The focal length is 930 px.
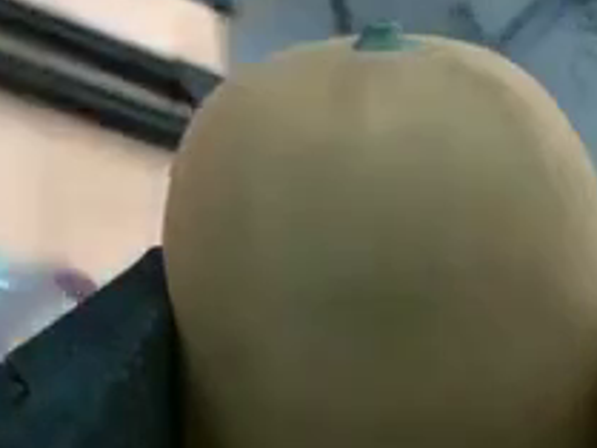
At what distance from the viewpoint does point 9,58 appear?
56.1cm

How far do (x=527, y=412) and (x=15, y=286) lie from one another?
0.440m

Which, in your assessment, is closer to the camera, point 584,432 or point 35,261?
point 584,432

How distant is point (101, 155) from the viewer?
0.581 metres

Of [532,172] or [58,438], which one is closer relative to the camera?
[58,438]

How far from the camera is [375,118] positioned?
8.4cm

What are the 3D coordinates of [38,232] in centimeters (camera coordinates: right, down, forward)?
(-14.6, 0.4, 51.9)

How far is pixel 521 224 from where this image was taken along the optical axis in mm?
84

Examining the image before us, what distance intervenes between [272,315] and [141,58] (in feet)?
1.861

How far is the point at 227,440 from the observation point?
0.090 metres

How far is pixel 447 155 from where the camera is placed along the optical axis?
83 mm

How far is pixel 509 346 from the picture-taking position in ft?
0.275

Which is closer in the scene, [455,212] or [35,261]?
[455,212]

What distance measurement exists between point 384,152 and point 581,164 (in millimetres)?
21

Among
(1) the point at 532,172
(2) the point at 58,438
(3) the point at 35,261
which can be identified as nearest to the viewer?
(2) the point at 58,438

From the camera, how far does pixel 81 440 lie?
0.217ft

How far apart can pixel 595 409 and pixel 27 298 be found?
43.6 centimetres

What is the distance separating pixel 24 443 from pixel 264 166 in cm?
3.4

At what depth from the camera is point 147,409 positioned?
82 mm

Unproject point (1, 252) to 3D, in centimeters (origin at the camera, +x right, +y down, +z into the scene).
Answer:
(-16.0, 1.5, 49.7)

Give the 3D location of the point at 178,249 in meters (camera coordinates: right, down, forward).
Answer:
(-0.012, 0.002, 0.091)

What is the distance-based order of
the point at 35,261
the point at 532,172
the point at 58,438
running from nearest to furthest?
the point at 58,438 < the point at 532,172 < the point at 35,261

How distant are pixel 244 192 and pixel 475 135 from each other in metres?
0.022
